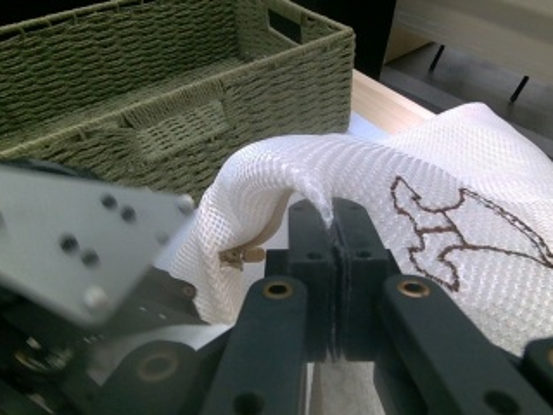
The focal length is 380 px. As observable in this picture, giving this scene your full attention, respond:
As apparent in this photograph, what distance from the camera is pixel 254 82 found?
0.335m

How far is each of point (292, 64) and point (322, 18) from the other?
0.290 ft

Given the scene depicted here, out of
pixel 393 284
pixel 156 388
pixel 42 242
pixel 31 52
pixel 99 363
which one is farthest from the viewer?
pixel 31 52

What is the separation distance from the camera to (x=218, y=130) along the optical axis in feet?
1.123

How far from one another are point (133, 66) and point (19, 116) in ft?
0.504

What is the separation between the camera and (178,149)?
0.331 meters

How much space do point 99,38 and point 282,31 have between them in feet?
0.760

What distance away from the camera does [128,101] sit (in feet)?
1.708

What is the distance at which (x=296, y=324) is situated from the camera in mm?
61

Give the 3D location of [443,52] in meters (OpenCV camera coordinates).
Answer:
(0.865, -0.802, 1.901)

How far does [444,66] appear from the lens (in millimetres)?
1816

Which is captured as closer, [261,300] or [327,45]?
[261,300]

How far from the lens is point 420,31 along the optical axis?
151.5 cm

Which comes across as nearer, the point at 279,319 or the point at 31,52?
the point at 279,319

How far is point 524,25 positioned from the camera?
1208 millimetres

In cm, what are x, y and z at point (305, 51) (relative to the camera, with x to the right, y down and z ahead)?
(2.7, -14.4, 34.4)

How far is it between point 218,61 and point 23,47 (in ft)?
0.815

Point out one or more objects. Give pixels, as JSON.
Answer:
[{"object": "mesh bag", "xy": [479, 199]}]
